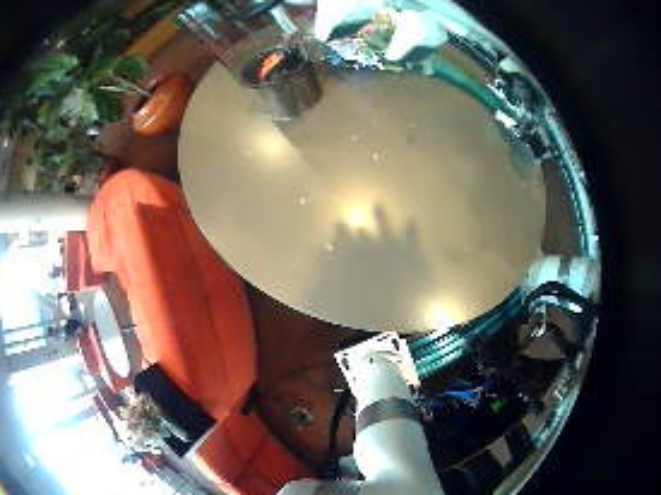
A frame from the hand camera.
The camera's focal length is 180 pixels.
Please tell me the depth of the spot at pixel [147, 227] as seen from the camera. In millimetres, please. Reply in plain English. Depth: 499 mm.
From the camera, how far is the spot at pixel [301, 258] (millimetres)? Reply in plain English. It's 278 mm away.
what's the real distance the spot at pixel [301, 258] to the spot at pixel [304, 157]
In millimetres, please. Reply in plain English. approx 167 mm
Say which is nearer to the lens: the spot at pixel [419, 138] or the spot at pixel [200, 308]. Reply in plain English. The spot at pixel [419, 138] is closer.
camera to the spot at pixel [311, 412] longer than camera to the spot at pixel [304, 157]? Yes
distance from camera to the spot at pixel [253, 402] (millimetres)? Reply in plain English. 936 mm from the camera.
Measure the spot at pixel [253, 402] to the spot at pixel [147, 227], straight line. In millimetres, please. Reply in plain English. They're about 1359 mm apart.
